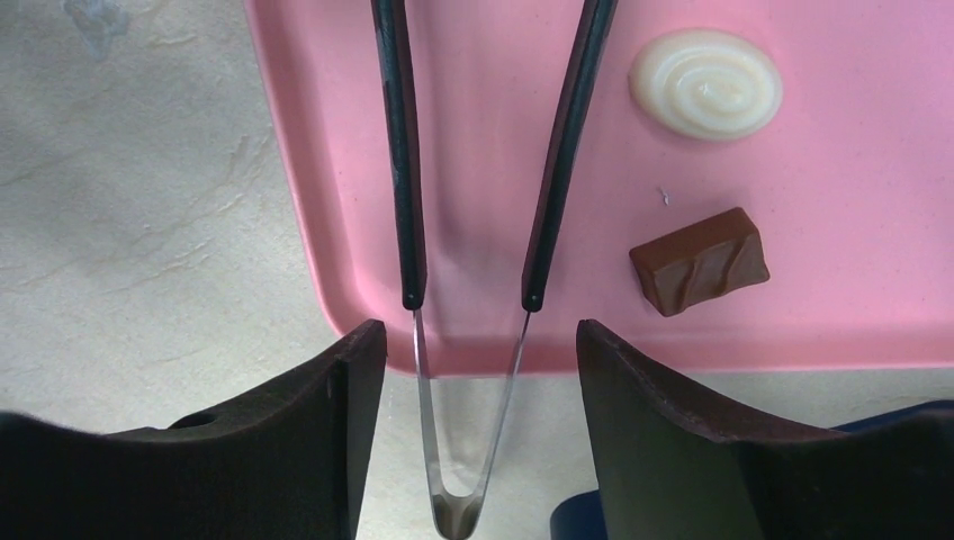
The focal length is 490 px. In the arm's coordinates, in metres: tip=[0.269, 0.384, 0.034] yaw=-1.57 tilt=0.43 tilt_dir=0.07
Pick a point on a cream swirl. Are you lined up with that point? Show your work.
Cream swirl: pixel (703, 78)
Going straight down, the gripper lands at: (483, 297)
Gap right in the picture ≈ 0.054 m
Gap up in the picture ≈ 0.072 m
Picture right, in the arm's axes = (cos(yaw), sin(yaw)) = (cos(-1.57), sin(-1.57)) = (0.001, -1.000)
Picture up, in the arm's axes = (-sin(yaw), cos(yaw)) = (1.000, 0.001)
Move = gap right × picture right + gap up × picture up = 0.054 × (0.001, -1.000) + 0.072 × (1.000, 0.001) = (0.072, -0.054) m
Target = tip + move = (0.269, 0.384) + (0.072, -0.054) = (0.341, 0.330) m
Distance to move = √(0.072² + (-0.054)²) = 0.090 m
Lined up (within 0.02 m)? 0.090 ≥ 0.02, so no
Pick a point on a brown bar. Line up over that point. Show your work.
Brown bar: pixel (703, 261)
Going straight down, the gripper lands at: (483, 297)
Gap right in the picture ≈ 0.064 m
Gap up in the picture ≈ 0.022 m
Picture right, in the arm's axes = (cos(yaw), sin(yaw)) = (cos(-1.57), sin(-1.57)) = (0.001, -1.000)
Picture up, in the arm's axes = (-sin(yaw), cos(yaw)) = (1.000, 0.001)
Move = gap right × picture right + gap up × picture up = 0.064 × (0.001, -1.000) + 0.022 × (1.000, 0.001) = (0.022, -0.064) m
Target = tip + move = (0.269, 0.384) + (0.022, -0.064) = (0.291, 0.320) m
Distance to move = √(0.022² + (-0.064)²) = 0.068 m
Lined up before moving (within 0.02 m)? 0.068 ≥ 0.02, so no
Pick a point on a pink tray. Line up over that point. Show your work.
Pink tray: pixel (839, 177)
Going straight down, the gripper lands at: (483, 297)
Gap right in the picture ≈ 0.105 m
Gap up in the picture ≈ 0.044 m
Picture right, in the arm's axes = (cos(yaw), sin(yaw)) = (cos(-1.57), sin(-1.57)) = (0.001, -1.000)
Picture up, in the arm's axes = (-sin(yaw), cos(yaw)) = (1.000, 0.001)
Move = gap right × picture right + gap up × picture up = 0.105 × (0.001, -1.000) + 0.044 × (1.000, 0.001) = (0.044, -0.105) m
Target = tip + move = (0.269, 0.384) + (0.044, -0.105) = (0.313, 0.279) m
Distance to move = √(0.044² + (-0.105)²) = 0.114 m
Lined up before moving (within 0.02 m)? 0.114 ≥ 0.02, so no
